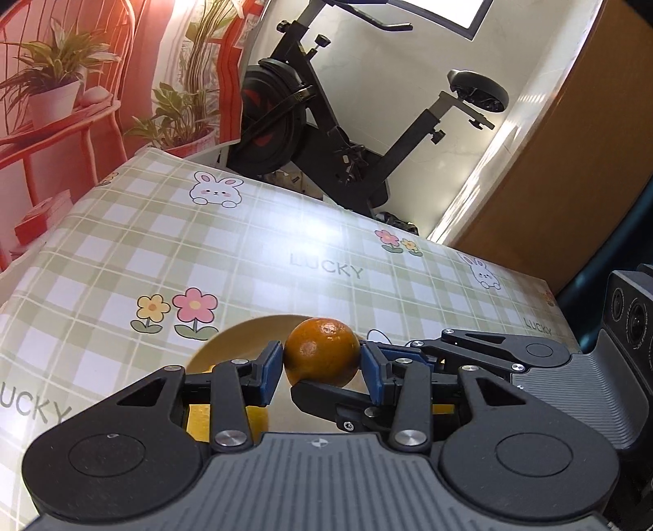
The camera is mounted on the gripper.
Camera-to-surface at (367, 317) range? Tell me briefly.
Estimated at 320 mm.

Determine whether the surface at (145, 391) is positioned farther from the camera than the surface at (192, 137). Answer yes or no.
No

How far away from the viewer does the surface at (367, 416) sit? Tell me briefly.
It's 116 mm away.

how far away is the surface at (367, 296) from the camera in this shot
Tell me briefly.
That's 341 mm.

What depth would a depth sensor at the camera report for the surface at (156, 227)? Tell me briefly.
About 296 mm.

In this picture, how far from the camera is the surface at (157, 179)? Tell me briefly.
About 355 mm.

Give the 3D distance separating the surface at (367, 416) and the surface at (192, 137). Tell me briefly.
Around 1004 mm.

